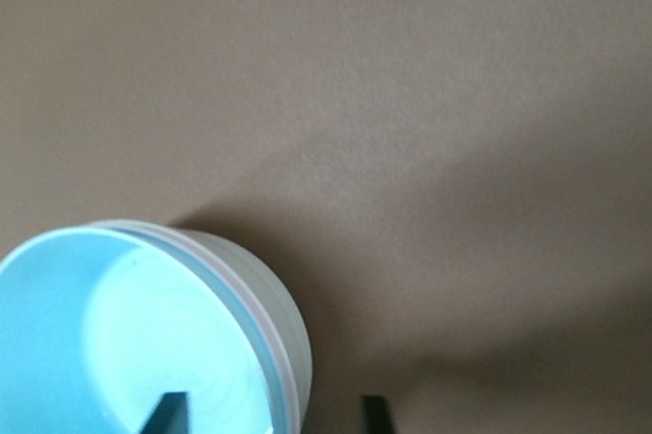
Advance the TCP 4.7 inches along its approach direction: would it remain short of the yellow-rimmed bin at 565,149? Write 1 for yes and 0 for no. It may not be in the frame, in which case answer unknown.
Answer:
unknown
aligned with the blue bowl at 107,378 within 2 inches? Write 1 for yes and 0 for no. It may not be in the frame, in which case answer unknown.
Answer:
0
